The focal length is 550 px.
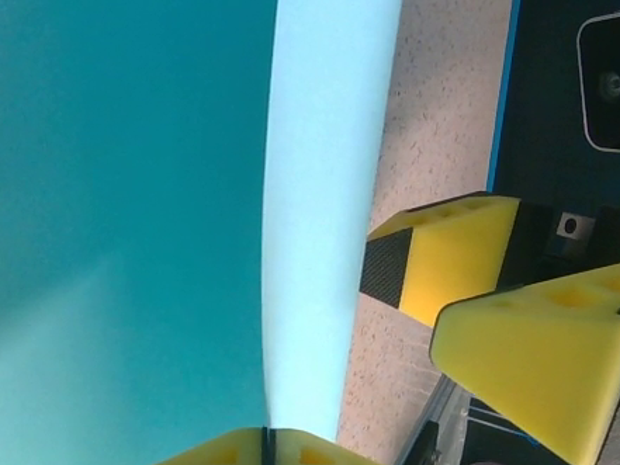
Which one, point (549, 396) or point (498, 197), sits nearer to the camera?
point (549, 396)

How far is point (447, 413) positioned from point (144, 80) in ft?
1.728

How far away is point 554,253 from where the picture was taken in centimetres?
20.7

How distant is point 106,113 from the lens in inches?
4.10

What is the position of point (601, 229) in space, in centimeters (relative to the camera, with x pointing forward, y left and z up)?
(19.1, -9.6, 0.1)

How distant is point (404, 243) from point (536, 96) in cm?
44.5

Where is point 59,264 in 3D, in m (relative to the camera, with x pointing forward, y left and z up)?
(0.103, 0.049, -0.006)

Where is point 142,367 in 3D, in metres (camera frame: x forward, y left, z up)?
(0.126, 0.040, -0.032)

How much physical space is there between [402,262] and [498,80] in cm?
36.4

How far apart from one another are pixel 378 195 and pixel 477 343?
0.512 feet

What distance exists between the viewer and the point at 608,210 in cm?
18.9

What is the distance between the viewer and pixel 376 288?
0.626 ft

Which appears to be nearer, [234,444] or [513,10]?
[234,444]

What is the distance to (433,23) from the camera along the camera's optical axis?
30.3 centimetres

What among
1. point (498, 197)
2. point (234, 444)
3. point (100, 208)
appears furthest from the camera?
point (498, 197)

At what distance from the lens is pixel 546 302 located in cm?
12.5

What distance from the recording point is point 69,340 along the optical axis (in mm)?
109

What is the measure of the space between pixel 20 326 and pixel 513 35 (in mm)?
547

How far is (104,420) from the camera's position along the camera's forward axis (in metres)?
0.120

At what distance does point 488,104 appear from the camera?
1.582ft

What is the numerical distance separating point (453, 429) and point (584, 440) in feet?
1.707

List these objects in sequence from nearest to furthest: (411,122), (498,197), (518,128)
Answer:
(498,197) < (411,122) < (518,128)

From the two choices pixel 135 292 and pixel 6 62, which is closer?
pixel 6 62
